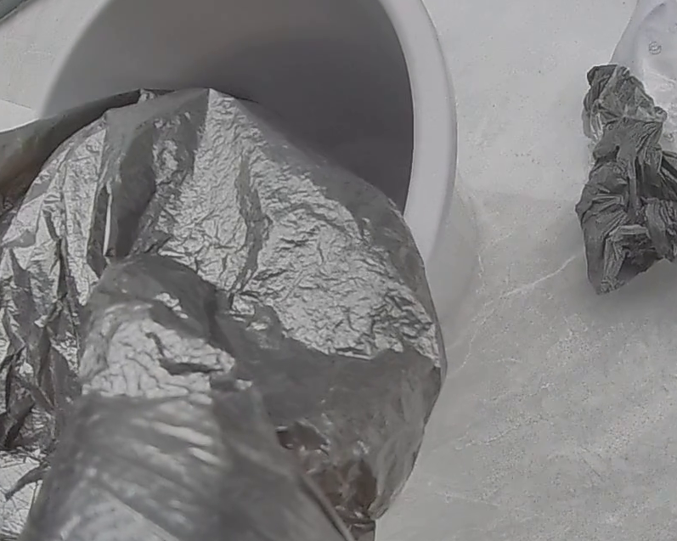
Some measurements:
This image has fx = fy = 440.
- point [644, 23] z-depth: 233 mm
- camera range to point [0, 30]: 766 mm
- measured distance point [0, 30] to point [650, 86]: 1119 mm
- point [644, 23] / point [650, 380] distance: 245 mm
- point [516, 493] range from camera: 312 mm
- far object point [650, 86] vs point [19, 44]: point [19, 44]
